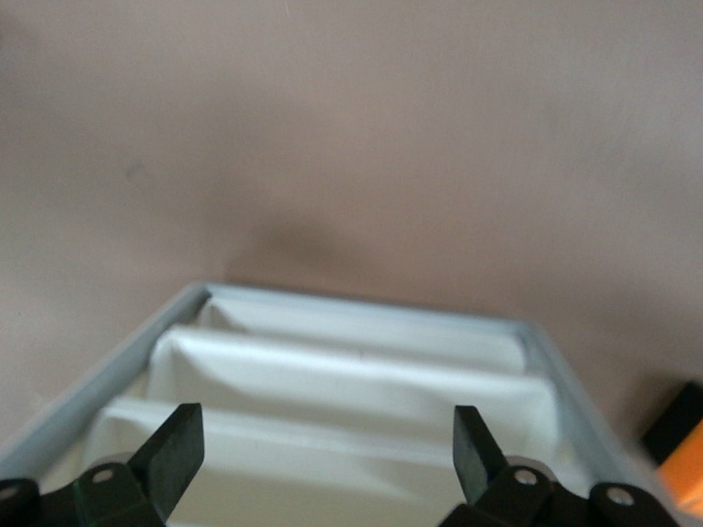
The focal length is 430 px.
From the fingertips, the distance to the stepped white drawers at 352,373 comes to 0.11 metres.
